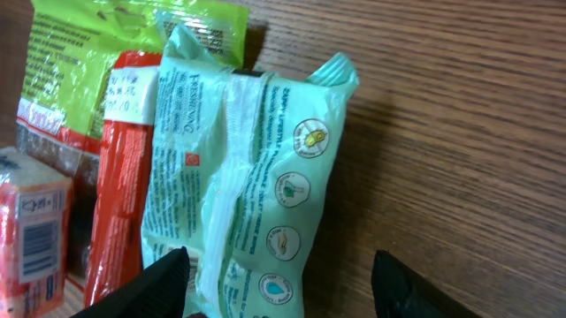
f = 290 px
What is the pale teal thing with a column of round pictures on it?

A plastic packet

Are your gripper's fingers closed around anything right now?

No, your question's gripper fingers are apart with nothing held between them.

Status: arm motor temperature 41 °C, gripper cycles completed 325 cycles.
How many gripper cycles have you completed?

325 cycles

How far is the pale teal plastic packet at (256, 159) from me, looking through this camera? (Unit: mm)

96 mm

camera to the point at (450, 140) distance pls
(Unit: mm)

103 mm

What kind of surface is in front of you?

A brown wood-grain surface

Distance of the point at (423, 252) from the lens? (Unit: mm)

107 mm

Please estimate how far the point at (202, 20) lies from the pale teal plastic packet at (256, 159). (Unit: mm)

72 mm

